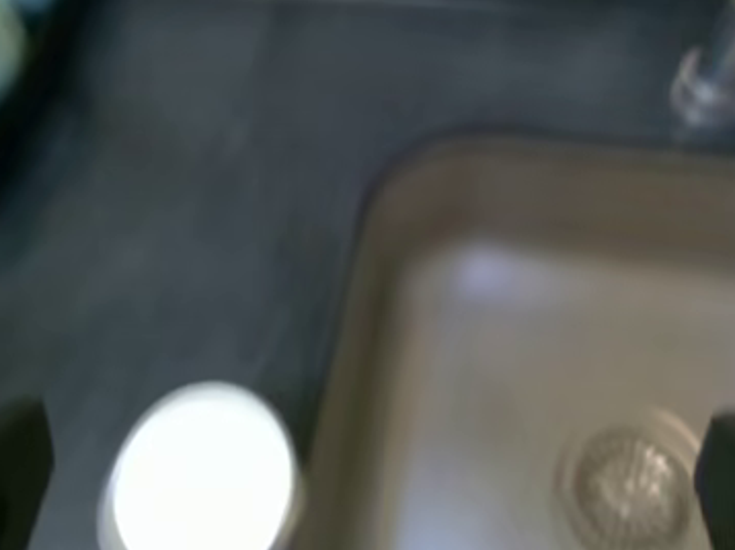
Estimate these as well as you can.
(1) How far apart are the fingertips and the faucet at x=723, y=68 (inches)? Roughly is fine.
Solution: 16 inches
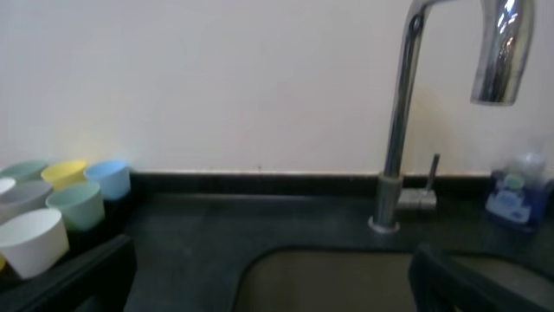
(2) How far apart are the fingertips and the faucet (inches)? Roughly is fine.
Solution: 11 inches
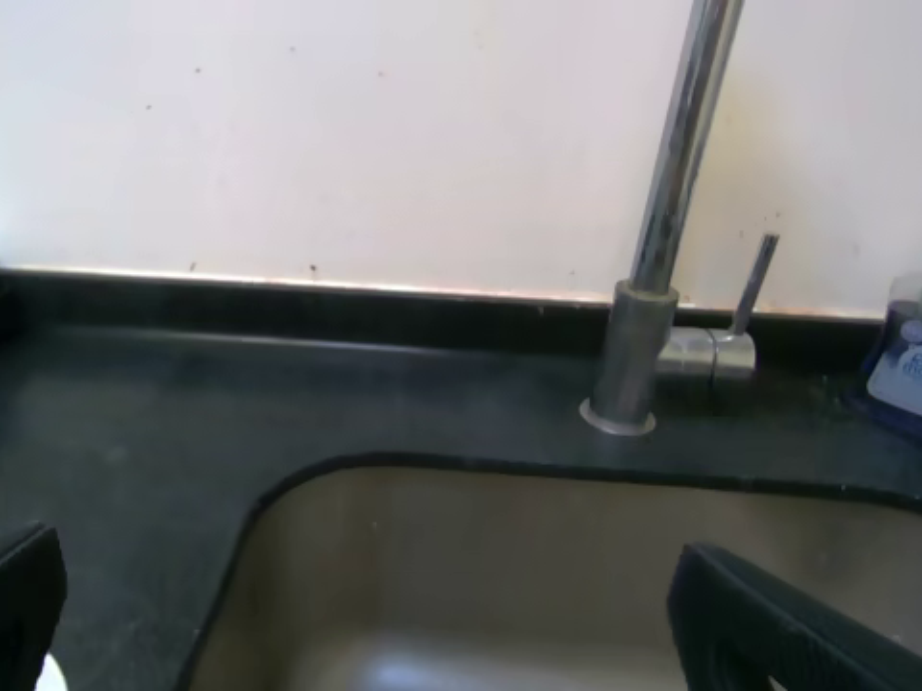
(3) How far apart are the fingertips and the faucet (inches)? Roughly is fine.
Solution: 13 inches
